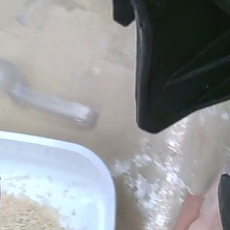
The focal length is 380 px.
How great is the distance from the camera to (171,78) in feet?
0.509

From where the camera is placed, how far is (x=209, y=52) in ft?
0.474

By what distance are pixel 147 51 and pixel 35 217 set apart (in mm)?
366

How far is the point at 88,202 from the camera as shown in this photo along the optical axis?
451 millimetres

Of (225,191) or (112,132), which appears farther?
(112,132)

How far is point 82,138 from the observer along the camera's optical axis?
0.488 m

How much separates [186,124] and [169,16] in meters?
0.341

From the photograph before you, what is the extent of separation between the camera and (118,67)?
1.683ft

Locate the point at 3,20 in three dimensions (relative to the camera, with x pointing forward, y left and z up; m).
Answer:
(0.601, 0.175, 0.148)

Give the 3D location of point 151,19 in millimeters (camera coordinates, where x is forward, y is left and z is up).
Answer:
(125, -12, 32)

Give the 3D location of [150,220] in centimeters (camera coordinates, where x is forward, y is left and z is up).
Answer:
(42.7, -4.0, -12.1)

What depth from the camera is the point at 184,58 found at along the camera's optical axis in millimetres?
146

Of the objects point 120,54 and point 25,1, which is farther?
point 25,1

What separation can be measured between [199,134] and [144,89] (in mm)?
305

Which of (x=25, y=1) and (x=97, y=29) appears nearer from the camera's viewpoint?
(x=97, y=29)

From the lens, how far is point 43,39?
56.6cm

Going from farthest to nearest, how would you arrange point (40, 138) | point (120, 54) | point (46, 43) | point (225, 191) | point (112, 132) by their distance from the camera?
point (46, 43) → point (120, 54) → point (112, 132) → point (40, 138) → point (225, 191)

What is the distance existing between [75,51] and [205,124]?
21.4cm

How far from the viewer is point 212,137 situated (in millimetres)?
444

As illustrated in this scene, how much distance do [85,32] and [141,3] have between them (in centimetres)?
44.3

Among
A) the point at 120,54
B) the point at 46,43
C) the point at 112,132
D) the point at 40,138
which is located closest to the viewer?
the point at 40,138

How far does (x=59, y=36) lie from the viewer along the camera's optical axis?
1.837 feet

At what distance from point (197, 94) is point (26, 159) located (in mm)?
343
